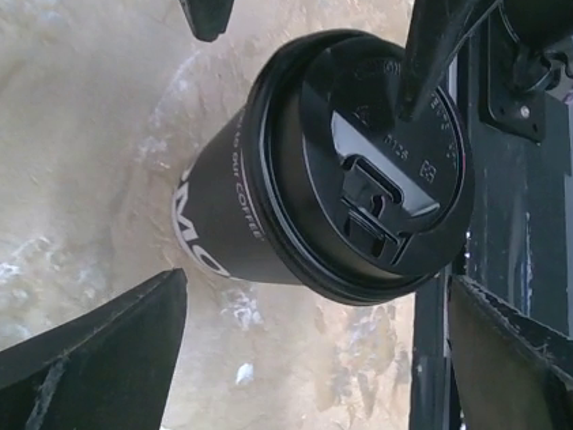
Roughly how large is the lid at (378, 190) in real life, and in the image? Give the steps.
Actual size ≈ 7.8 cm
Edges: (366, 282), (398, 48)
Apparent size = √((398 - 366)² + (282 - 48)²) = 236 px
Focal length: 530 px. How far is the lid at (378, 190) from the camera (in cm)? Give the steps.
Depth = focal length × actual size / apparent size = 530 × 7.8 / 236 = 17.5 cm
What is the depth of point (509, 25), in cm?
40.8
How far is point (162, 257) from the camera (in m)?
0.24
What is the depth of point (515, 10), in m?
0.40
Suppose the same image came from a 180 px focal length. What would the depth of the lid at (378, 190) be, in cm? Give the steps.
Depth = focal length × actual size / apparent size = 180 × 7.8 / 236 = 5.9 cm
